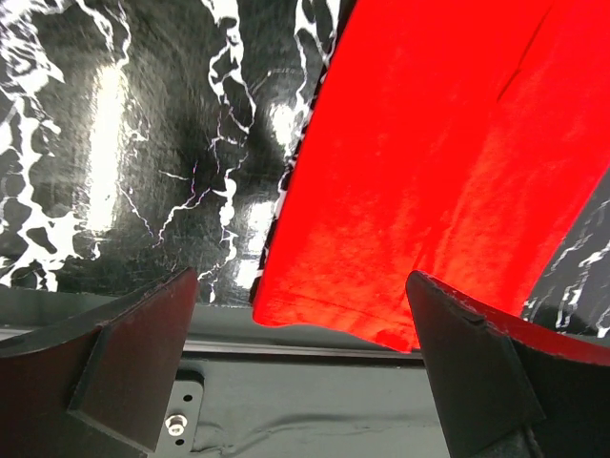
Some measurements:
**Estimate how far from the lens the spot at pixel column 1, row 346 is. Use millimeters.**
69 millimeters.

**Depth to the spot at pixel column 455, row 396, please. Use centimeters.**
Estimated at 10.6 centimeters.

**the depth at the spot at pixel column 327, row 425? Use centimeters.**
It's about 30.5 centimeters away.

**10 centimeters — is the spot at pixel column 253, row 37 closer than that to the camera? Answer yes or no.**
no

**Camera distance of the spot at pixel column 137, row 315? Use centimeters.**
9.8 centimeters, roughly.

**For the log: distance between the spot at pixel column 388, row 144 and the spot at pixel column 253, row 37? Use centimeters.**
My estimate is 10.0 centimeters.

